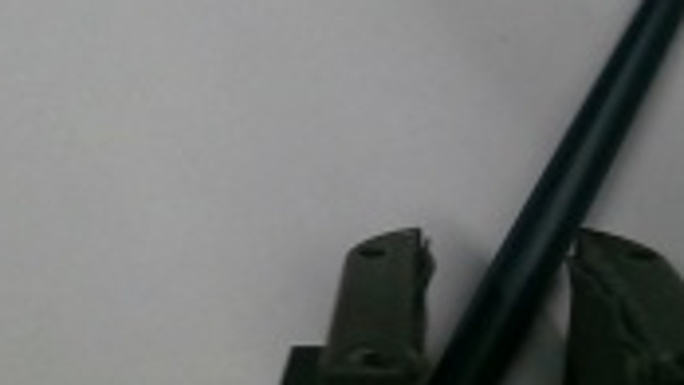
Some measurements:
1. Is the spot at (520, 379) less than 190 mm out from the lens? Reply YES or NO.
YES
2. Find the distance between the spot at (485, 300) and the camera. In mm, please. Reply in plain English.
The image puts the spot at (485, 300) at a depth of 112 mm.
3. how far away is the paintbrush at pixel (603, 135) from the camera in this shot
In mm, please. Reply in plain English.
The paintbrush at pixel (603, 135) appears at a camera distance of 114 mm.
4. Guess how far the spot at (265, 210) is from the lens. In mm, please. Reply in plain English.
Seen from the camera, the spot at (265, 210) lies at a depth of 121 mm.
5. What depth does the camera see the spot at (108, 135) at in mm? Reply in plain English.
The camera sees the spot at (108, 135) at a depth of 129 mm.
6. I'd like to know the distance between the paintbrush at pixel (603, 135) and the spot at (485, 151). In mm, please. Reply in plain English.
From the paintbrush at pixel (603, 135) to the spot at (485, 151) it is 16 mm.
